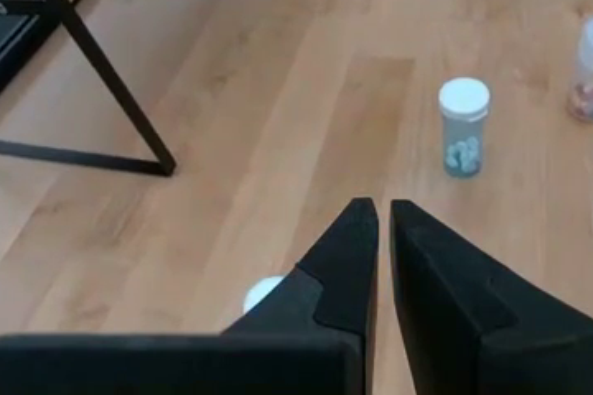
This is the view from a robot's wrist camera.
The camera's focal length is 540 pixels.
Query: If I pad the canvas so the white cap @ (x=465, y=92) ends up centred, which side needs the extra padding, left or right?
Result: right
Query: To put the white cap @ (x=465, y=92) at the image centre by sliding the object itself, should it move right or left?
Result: left
